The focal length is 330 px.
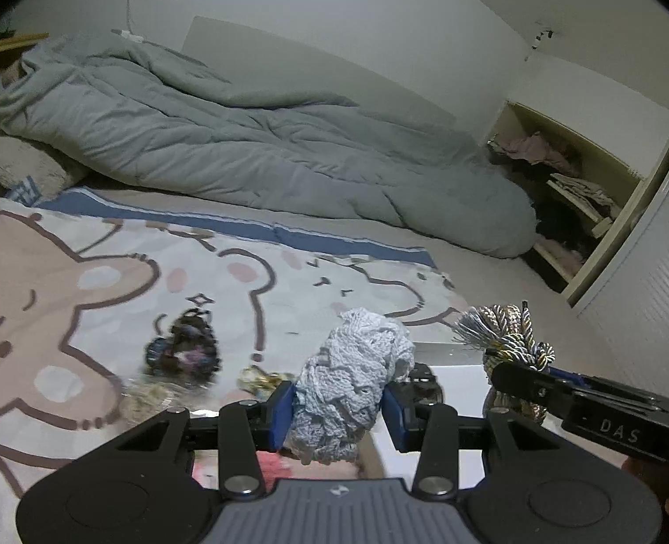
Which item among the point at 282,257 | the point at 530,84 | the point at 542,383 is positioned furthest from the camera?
the point at 530,84

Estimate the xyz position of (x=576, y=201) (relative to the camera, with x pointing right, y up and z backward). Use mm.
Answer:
(959, 317, -1039)

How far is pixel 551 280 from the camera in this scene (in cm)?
112.7

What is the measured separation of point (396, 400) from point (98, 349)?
13.51 inches

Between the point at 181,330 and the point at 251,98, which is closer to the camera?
the point at 181,330

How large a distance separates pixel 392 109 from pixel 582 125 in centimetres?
81.2

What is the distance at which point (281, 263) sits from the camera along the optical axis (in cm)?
55.2

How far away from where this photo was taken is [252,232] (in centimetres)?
59.7

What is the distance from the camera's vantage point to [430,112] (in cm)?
128.4

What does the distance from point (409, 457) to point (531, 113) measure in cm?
158.4

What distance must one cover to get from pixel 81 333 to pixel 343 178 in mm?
686

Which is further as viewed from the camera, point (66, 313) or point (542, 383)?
point (66, 313)

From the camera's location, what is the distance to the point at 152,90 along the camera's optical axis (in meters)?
0.640

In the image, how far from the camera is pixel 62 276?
0.340m

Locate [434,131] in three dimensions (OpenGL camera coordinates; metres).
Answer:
(0.379, 0.552, -1.149)

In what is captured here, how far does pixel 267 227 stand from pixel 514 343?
0.544 m

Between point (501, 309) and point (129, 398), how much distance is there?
32.1 cm

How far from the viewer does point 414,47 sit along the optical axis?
3.543 feet

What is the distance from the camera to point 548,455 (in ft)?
0.188

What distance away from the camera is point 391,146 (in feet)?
3.489

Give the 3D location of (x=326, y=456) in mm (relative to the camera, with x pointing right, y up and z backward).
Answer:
(-4, -81, -129)

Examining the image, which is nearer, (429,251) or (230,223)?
(230,223)

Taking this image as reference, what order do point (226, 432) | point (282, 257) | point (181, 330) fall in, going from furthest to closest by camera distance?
point (282, 257)
point (181, 330)
point (226, 432)
